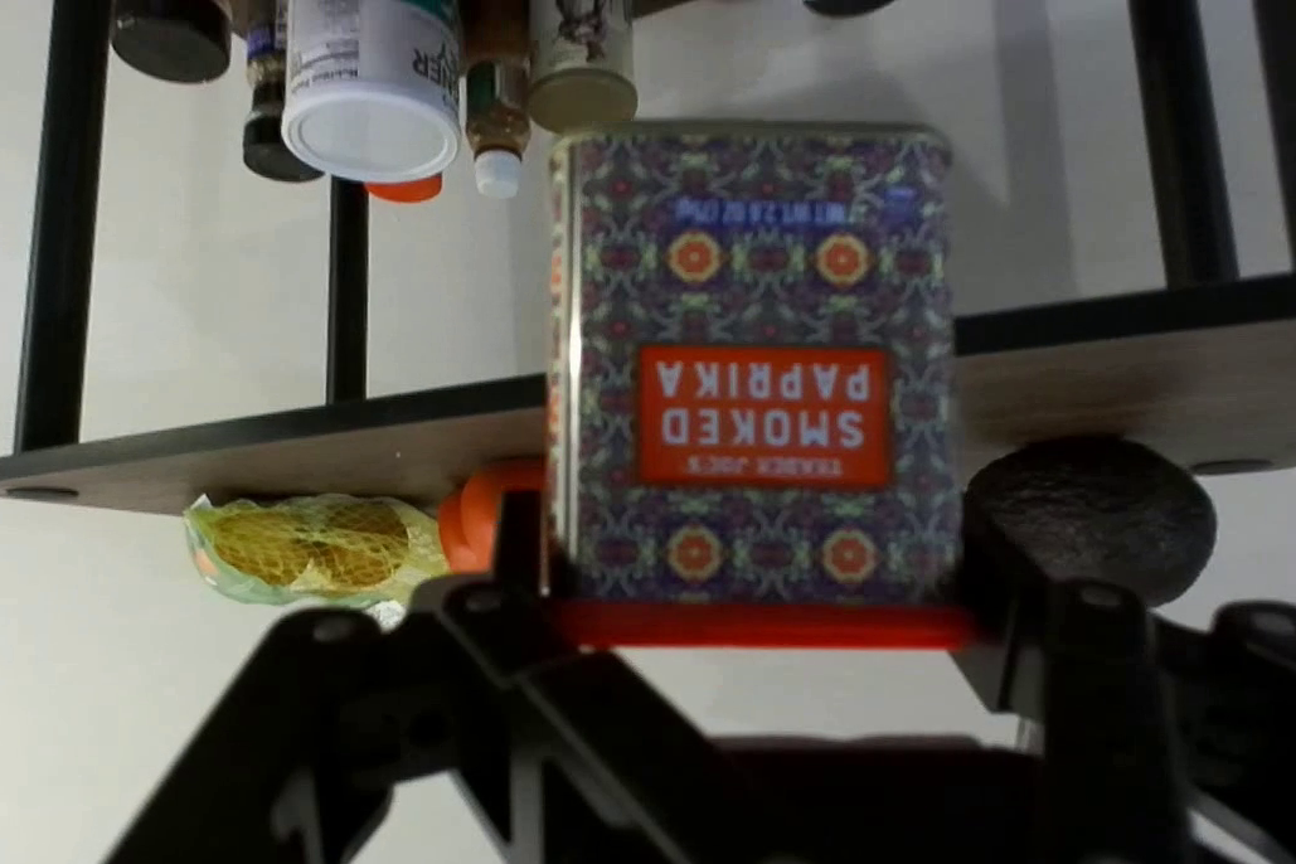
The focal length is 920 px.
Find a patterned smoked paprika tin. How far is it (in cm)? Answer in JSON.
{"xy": [756, 301], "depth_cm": 13.9}
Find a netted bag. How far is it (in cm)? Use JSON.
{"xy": [321, 548], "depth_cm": 49.6}
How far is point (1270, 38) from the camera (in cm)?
27.7
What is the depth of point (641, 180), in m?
0.141
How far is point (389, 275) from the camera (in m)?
0.858
